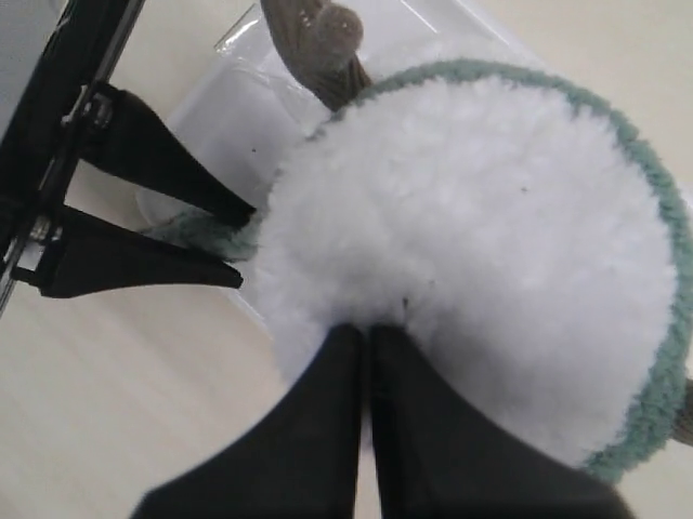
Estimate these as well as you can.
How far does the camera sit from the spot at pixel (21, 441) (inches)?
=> 13.2 inches
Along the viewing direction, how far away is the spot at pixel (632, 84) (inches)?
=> 10.5 inches
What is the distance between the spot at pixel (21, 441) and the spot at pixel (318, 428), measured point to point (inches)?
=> 13.5 inches
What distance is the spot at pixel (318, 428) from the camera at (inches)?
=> 2.9 inches
